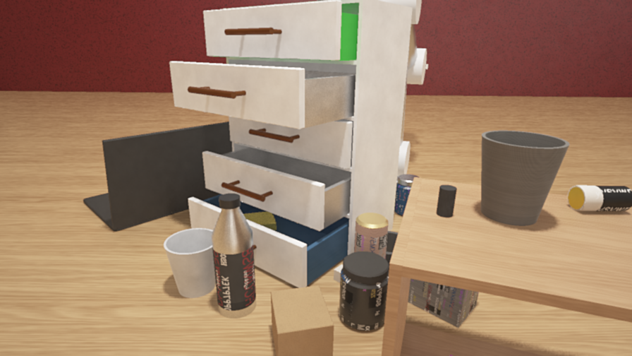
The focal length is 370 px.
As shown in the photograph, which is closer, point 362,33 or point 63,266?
point 362,33

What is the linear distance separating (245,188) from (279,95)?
252 mm

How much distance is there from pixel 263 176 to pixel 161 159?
292 millimetres

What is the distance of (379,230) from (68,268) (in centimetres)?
58.2

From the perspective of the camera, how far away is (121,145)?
745 mm

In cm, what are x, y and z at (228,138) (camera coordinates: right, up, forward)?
(-22.3, 10.1, 93.0)

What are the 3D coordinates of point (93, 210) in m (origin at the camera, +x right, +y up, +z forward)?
(-0.554, -0.082, 0.909)

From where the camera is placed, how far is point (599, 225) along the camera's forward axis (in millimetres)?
348

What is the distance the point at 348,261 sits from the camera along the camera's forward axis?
541mm

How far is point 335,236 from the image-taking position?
2.211 ft

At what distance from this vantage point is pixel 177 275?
592 millimetres

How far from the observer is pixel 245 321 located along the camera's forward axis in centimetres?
55.8

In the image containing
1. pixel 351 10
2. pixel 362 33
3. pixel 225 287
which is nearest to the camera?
pixel 225 287

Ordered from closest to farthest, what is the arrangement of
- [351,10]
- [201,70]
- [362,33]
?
1. [362,33]
2. [201,70]
3. [351,10]

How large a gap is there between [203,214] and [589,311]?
0.658 meters

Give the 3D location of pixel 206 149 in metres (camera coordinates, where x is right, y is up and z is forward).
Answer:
(-0.269, 0.070, 0.897)

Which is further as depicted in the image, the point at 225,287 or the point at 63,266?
the point at 63,266

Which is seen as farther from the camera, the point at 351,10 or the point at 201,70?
the point at 351,10

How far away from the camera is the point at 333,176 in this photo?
2.653 ft

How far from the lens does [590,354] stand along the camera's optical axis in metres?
0.505

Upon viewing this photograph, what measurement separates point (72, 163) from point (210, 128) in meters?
0.742

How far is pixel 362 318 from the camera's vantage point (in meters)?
0.529

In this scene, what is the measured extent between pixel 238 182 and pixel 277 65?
1.131 ft
